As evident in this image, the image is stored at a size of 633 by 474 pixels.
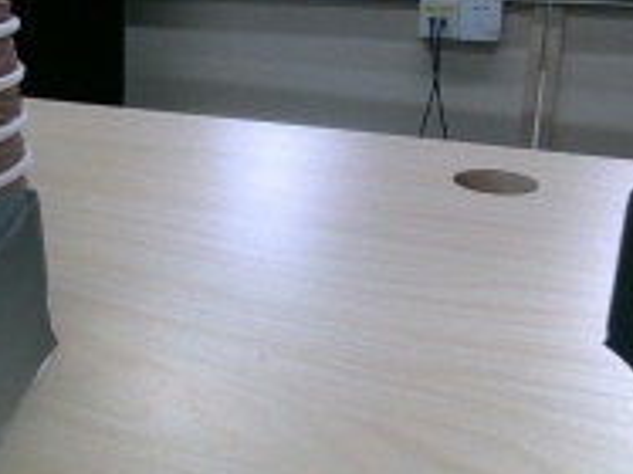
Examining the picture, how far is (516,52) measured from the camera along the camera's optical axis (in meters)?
1.526

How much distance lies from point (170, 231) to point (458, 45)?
1.325 metres

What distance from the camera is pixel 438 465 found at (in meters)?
0.208

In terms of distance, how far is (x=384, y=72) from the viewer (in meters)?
1.647

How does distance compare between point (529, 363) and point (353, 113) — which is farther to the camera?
point (353, 113)

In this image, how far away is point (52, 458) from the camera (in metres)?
0.204

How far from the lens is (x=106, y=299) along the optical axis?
0.959ft

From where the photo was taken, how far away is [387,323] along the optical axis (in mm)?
281

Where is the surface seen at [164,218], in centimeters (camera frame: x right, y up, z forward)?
(-7.9, 1.0, 37.6)

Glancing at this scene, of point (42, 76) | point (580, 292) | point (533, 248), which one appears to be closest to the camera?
point (580, 292)

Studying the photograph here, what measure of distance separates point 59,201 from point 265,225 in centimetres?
12.0

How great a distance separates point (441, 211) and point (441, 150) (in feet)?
0.392

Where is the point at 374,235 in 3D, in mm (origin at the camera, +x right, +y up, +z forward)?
(27, 1, 362)

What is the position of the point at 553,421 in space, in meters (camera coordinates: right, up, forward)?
(0.070, -0.054, 0.228)

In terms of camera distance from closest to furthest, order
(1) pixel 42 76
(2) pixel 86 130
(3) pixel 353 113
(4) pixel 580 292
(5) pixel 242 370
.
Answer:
(5) pixel 242 370 → (4) pixel 580 292 → (2) pixel 86 130 → (1) pixel 42 76 → (3) pixel 353 113

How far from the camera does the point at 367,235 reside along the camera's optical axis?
362 millimetres

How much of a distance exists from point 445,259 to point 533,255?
4.1cm

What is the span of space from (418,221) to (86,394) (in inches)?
7.95

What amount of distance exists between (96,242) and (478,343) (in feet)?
0.600

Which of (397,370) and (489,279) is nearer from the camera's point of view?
(397,370)

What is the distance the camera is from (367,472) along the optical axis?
0.205m

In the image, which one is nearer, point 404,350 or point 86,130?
point 404,350

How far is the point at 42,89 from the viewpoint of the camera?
4.885ft
